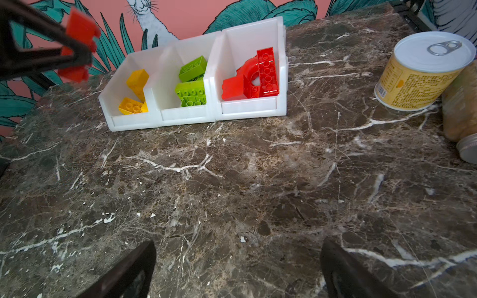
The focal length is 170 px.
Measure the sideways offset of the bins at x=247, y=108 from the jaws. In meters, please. right: 0.016 m
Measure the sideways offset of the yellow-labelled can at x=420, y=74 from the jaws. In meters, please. right: 0.224 m
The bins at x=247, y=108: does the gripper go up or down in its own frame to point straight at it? up
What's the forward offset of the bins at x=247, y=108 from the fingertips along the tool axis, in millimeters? 215 mm
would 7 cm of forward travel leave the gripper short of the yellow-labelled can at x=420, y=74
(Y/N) Y
